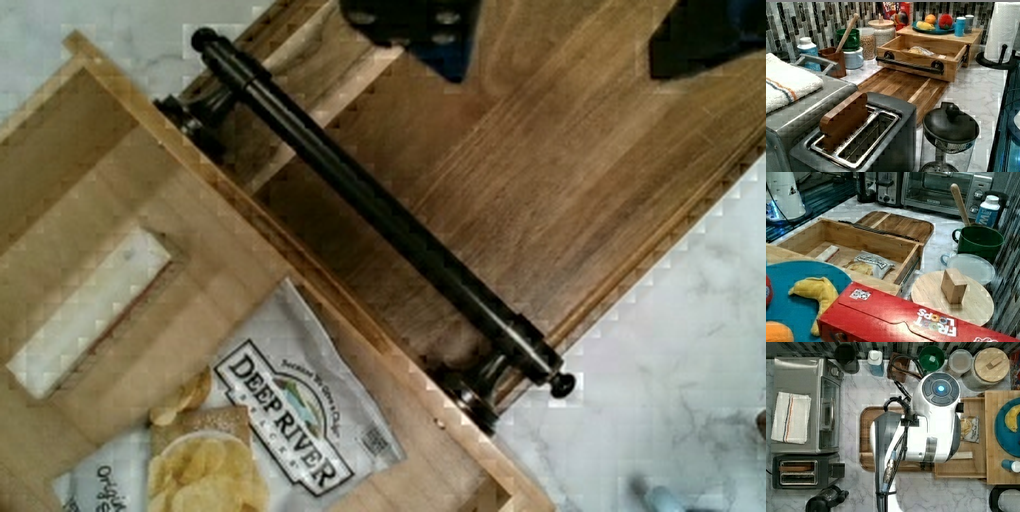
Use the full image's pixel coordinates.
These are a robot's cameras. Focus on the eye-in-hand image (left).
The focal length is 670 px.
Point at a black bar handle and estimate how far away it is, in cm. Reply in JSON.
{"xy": [381, 208], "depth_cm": 38.3}
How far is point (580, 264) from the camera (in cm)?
44.5
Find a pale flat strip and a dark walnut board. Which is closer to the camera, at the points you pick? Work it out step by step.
Pale flat strip: at (88, 306), depth: about 40.0 cm
Dark walnut board: at (564, 175), depth: about 45.3 cm
Depths: 40.0 < 45.3
Closer to the camera: pale flat strip
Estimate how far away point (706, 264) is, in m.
0.453
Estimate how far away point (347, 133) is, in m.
0.463
